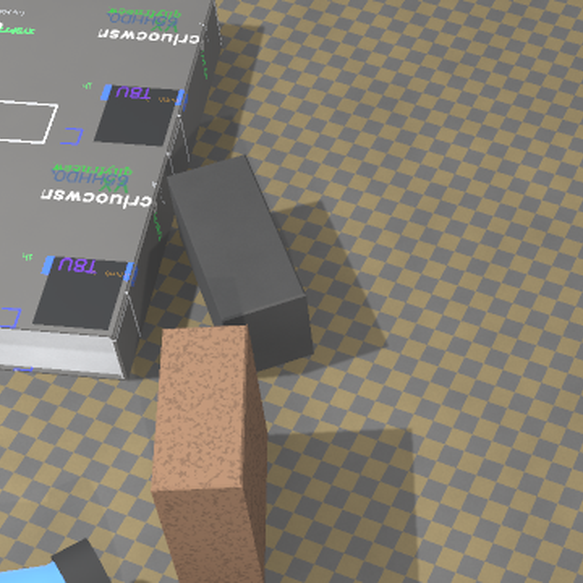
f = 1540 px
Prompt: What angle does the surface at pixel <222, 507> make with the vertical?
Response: roughly 0°

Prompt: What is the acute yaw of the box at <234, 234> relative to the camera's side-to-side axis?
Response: roughly 72°

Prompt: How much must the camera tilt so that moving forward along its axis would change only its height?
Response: roughly 38°

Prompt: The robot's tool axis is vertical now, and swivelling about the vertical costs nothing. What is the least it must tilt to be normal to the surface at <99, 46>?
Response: roughly 0°

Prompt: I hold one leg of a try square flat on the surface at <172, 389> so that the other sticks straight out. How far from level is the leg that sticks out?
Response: roughly 90°

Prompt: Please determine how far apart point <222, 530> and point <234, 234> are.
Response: roughly 13.3 cm

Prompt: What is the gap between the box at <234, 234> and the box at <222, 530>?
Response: roughly 2.6 cm

